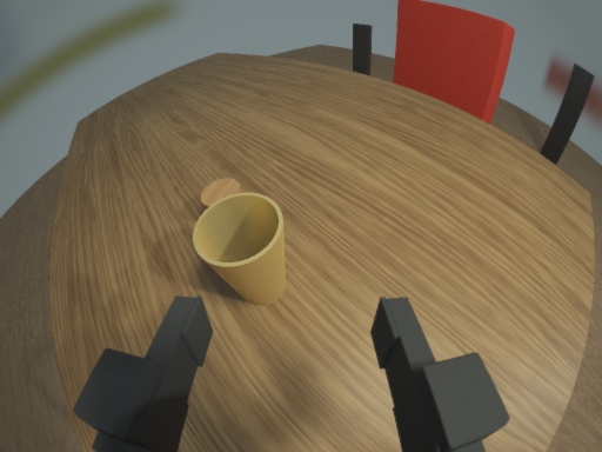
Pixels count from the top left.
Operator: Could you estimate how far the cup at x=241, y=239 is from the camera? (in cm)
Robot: Roughly 21.7 centimeters from the viewpoint.
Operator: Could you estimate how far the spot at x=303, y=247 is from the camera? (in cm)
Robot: The depth is 26.2 centimeters.
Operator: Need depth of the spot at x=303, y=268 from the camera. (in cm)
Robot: Depth: 24.6 centimeters.
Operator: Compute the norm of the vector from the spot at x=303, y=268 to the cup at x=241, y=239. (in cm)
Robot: Around 7.0 centimeters.
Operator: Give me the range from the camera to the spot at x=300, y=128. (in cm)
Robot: Close to 42.3 centimeters.
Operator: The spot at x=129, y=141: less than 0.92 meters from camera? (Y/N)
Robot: Y.
